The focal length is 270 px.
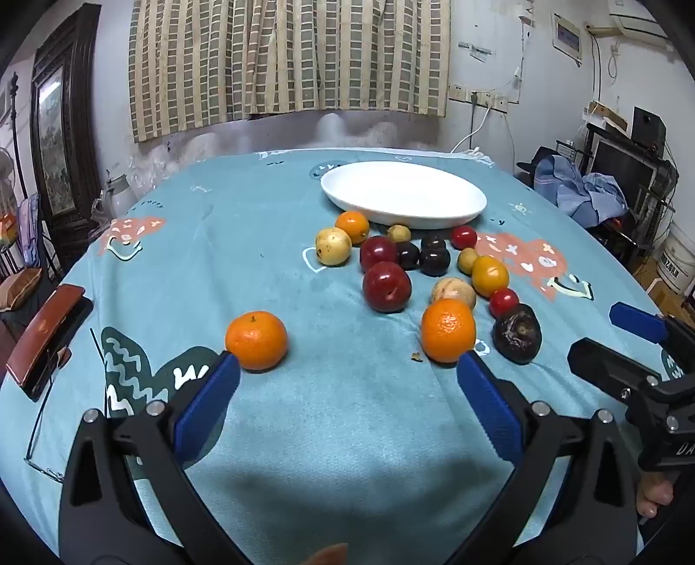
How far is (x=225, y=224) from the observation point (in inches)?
13.17

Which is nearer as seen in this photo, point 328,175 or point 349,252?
point 349,252

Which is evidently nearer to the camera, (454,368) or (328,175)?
(454,368)

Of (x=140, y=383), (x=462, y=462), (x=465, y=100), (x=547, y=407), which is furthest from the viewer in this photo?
(x=465, y=100)

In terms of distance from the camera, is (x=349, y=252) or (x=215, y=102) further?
(x=215, y=102)

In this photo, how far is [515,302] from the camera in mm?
199

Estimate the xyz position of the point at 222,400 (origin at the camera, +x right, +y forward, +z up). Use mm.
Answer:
(-47, 85, -48)

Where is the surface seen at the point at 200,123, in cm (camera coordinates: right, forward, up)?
(-66.4, 92.8, 68.8)

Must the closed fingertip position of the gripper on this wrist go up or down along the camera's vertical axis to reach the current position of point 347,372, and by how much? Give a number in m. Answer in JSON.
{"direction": "down", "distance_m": 0.031}

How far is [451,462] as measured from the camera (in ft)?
0.378

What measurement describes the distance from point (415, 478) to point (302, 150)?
0.733m

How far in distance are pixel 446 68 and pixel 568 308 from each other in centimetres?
106.1

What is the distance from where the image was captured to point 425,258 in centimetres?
25.5

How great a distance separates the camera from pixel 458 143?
3.648 ft

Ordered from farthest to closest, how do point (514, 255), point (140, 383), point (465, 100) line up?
point (465, 100) → point (514, 255) → point (140, 383)

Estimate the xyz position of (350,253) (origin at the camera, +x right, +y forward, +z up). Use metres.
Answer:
(0.003, 0.268, 0.022)

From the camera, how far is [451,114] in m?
1.030

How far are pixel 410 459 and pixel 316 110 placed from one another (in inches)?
48.01

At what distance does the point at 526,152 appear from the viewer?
111.2 cm

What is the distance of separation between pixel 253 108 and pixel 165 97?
469 millimetres

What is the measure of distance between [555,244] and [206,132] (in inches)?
52.88

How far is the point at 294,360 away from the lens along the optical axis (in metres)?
0.181

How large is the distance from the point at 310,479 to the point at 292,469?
0.040ft

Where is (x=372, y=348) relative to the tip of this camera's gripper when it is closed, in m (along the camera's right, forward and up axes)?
(0.019, 0.059, -0.018)

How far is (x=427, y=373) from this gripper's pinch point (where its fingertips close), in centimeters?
7.2

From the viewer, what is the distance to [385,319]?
213 millimetres

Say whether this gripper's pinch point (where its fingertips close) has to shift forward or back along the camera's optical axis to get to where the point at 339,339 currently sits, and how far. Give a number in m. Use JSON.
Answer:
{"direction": "forward", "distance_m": 0.067}
